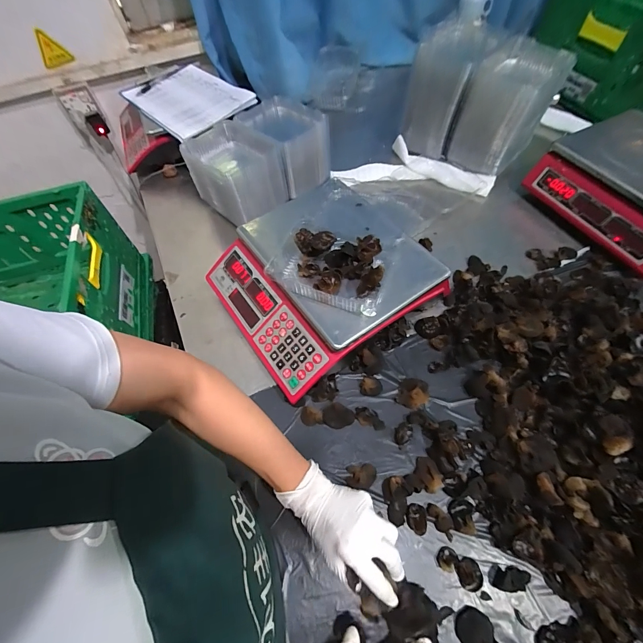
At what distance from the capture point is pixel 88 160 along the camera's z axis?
3.199ft

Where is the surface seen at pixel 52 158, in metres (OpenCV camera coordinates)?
(-0.786, -0.476, 0.940)

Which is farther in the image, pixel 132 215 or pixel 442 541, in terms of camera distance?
pixel 132 215

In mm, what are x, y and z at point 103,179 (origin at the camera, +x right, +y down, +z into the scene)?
(-702, -456, 1035)

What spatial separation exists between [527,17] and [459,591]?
166.0 centimetres

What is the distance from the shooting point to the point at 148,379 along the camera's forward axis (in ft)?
0.974

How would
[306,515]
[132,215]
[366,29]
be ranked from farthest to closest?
[132,215]
[366,29]
[306,515]

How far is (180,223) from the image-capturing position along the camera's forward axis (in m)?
0.749

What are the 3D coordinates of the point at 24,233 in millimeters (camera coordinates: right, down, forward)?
(-663, -197, 718)

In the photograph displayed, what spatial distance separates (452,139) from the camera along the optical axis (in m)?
0.723

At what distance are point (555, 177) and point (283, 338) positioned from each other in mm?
624

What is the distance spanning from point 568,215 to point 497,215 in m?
0.124

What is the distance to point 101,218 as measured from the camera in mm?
698

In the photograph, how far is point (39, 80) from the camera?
2.680 ft

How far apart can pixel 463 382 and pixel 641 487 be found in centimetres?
22.0

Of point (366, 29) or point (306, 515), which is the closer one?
point (306, 515)

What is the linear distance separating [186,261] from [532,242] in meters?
0.702

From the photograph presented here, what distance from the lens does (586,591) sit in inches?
13.58

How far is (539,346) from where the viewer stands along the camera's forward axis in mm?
482

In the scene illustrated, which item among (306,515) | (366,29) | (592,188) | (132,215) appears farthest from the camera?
(132,215)

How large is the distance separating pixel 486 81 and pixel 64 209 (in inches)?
36.21

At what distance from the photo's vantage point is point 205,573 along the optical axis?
0.217m

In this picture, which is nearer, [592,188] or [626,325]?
[626,325]
